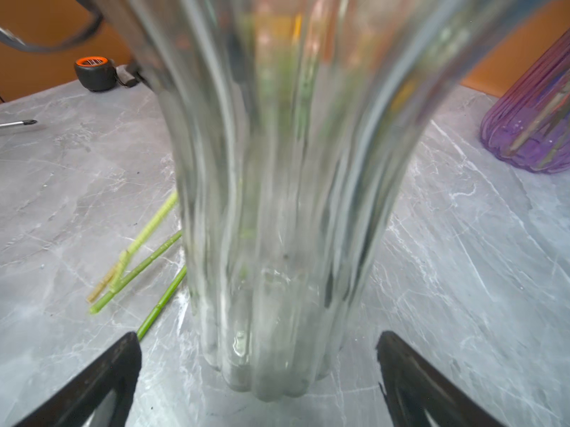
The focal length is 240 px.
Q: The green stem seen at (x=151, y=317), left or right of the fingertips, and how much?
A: Left: 8.1 cm
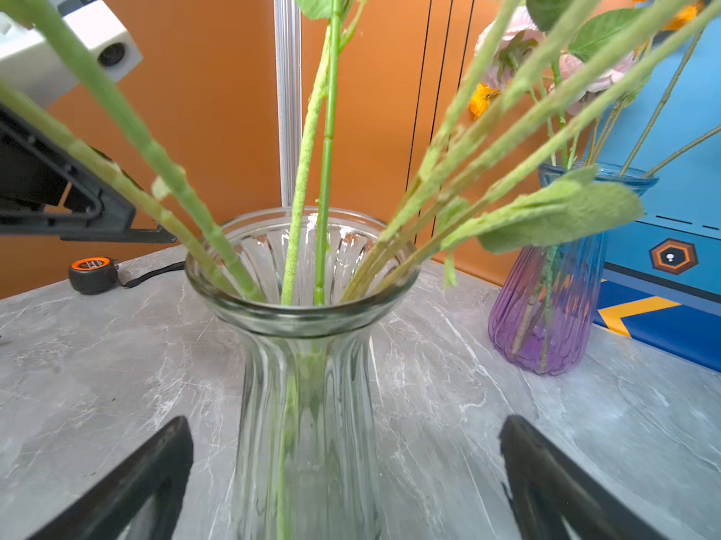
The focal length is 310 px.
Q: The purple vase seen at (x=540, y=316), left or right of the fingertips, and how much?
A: Right: 22.4 cm
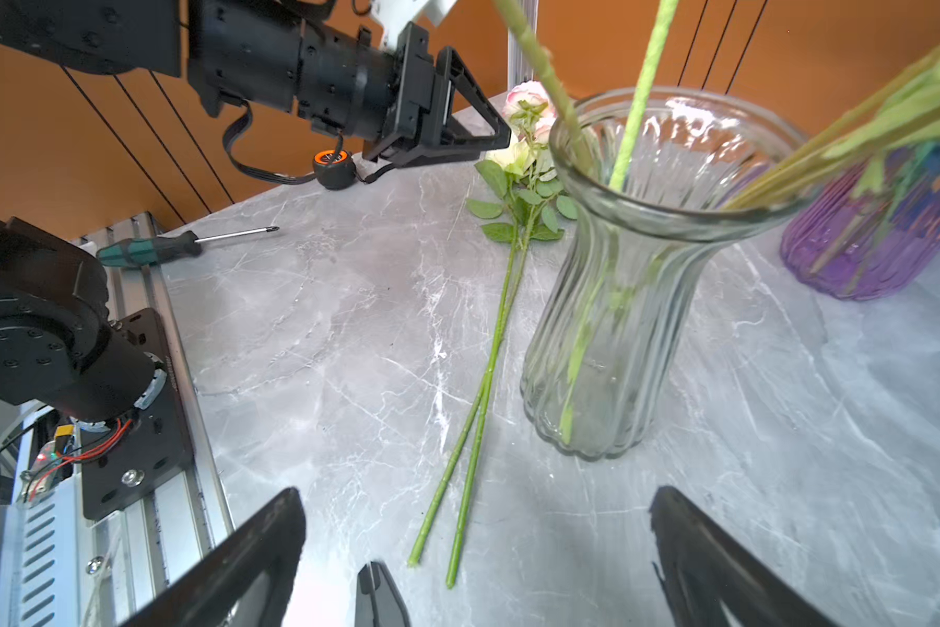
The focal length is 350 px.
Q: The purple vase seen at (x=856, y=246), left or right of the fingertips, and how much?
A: Right: 35.7 cm
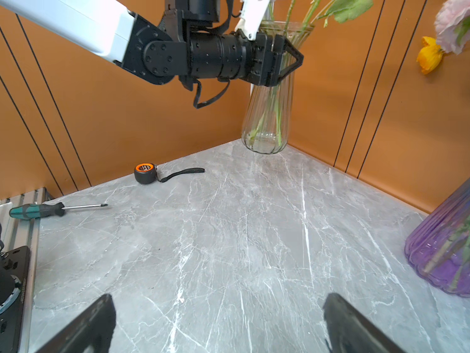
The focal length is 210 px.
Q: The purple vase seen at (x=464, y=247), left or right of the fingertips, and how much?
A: Right: 34.0 cm
